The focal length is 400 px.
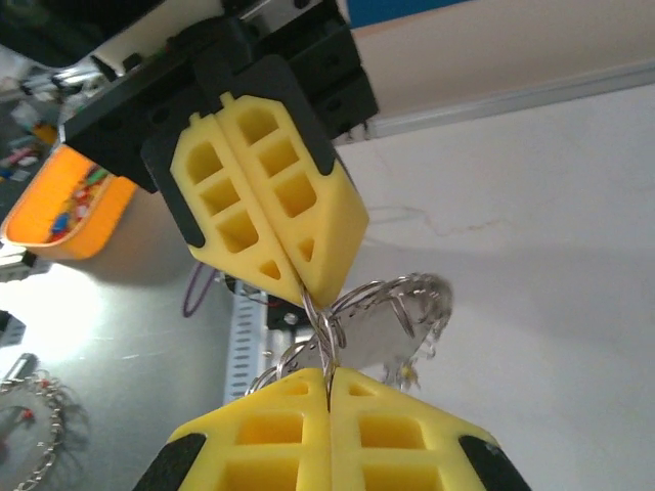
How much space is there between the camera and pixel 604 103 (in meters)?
0.580

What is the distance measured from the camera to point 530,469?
1.208 feet

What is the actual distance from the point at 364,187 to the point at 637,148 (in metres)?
0.364

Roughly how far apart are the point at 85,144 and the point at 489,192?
0.512 m

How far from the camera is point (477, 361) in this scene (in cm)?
43.0

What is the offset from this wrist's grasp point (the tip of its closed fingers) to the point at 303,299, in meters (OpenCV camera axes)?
(-0.007, -0.019, 0.016)

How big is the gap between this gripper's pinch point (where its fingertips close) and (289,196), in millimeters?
54

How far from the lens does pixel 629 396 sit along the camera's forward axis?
381mm

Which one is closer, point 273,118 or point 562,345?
point 273,118

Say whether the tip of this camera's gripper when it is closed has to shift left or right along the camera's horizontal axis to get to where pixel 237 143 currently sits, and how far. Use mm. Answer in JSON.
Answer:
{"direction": "left", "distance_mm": 26}

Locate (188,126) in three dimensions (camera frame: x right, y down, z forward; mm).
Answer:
(-41, -36, 121)

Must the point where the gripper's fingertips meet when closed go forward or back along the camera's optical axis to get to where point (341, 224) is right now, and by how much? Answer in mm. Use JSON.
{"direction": "forward", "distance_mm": 20}

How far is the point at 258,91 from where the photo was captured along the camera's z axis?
0.377 feet

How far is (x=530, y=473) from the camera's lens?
1.203 ft

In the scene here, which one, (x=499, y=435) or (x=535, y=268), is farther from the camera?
(x=535, y=268)

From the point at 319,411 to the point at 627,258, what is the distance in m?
0.514

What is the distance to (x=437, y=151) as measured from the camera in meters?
0.603

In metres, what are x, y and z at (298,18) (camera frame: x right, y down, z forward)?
(-0.009, -0.076, 0.133)

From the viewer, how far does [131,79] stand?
0.416ft

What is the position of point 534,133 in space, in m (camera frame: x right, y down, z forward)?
(0.304, -0.163, 0.580)

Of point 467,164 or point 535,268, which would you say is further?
point 467,164

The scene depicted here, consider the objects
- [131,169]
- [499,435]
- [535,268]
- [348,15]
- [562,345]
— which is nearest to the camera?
[131,169]

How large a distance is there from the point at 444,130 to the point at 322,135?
566 mm

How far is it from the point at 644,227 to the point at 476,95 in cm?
35.4

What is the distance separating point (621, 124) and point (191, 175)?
2.115 feet

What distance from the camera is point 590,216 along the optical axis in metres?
0.490

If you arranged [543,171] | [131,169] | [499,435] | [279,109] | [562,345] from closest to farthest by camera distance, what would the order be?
[279,109] < [131,169] < [499,435] < [562,345] < [543,171]
